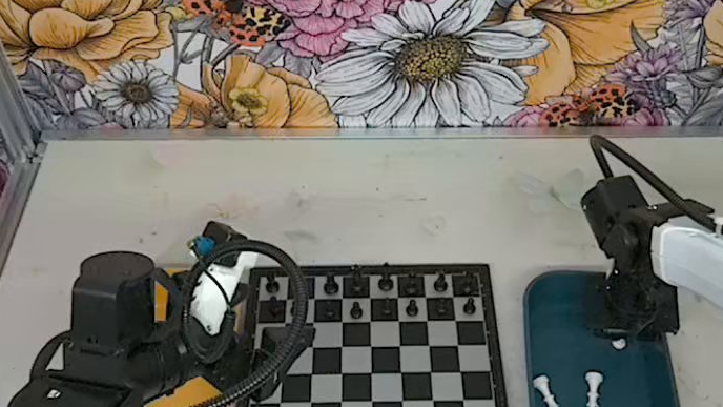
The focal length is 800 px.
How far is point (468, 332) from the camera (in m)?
0.996
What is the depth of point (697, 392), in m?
0.965
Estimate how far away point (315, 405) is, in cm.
92.8
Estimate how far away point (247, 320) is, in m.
1.006
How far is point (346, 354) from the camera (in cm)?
97.3
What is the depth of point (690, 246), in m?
0.684
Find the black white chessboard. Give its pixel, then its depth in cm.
(394, 398), 93.7 cm
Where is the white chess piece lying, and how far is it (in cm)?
(540, 379), 95.3 cm
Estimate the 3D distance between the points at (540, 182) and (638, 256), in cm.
42.5
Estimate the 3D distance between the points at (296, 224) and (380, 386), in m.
0.289
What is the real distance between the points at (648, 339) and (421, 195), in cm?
39.3
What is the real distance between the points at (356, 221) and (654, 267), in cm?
49.1
